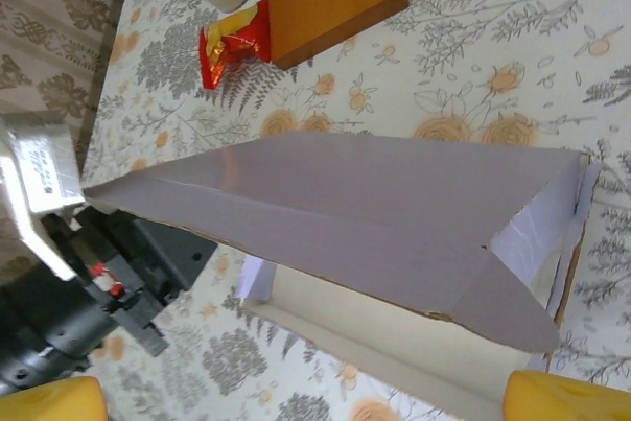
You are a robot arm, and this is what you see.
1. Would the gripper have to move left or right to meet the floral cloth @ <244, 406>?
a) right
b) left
b
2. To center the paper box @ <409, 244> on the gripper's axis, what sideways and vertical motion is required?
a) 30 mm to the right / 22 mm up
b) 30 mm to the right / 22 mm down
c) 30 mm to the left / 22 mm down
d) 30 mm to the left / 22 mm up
a
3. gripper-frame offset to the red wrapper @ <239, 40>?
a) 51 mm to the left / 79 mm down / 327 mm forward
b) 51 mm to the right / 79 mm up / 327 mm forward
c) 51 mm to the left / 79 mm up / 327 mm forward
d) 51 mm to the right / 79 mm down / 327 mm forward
c
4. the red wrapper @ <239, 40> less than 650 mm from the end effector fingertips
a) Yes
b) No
a
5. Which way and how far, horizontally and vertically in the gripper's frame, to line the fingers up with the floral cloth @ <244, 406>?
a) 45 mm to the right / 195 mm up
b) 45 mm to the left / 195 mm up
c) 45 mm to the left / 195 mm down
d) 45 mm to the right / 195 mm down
c
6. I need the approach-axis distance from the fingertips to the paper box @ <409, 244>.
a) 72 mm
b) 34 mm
b
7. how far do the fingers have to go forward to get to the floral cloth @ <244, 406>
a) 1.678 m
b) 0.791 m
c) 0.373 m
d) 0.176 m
d
